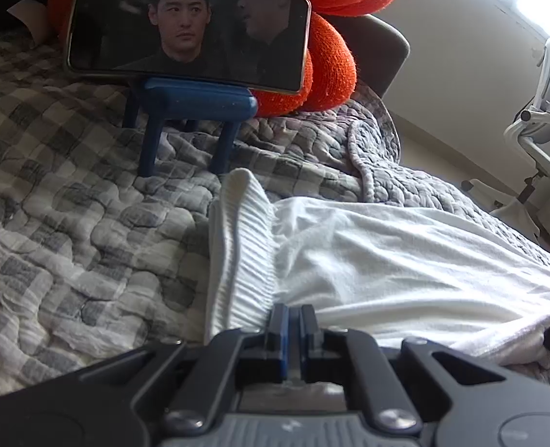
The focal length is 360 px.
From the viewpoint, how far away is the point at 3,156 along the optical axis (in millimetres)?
164

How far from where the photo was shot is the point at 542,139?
1.519 meters

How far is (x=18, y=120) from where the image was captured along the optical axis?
0.175 m

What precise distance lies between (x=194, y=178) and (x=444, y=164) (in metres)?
2.075

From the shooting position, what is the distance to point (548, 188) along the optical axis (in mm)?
1952

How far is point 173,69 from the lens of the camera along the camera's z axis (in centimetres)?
18.8

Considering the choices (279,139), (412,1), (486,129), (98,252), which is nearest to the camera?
(98,252)

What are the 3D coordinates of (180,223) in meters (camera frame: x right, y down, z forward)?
(-0.052, 0.000, 0.192)

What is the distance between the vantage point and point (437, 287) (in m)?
0.200

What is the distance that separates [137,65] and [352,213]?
153mm

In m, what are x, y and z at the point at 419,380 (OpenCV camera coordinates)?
(0.034, 0.037, 0.076)

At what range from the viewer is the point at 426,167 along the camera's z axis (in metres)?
1.776

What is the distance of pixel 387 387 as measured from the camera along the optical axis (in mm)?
69

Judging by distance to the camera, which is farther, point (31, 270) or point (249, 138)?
point (249, 138)

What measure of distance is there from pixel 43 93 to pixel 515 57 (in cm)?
231.6

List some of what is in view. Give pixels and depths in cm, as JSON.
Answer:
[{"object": "white garment", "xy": [393, 266], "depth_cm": 19.9}, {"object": "checked quilt", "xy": [29, 203], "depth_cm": 15.8}, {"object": "blue stand", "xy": [197, 101], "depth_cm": 19.0}]

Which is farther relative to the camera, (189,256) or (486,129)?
(486,129)

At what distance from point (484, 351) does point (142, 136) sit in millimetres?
239
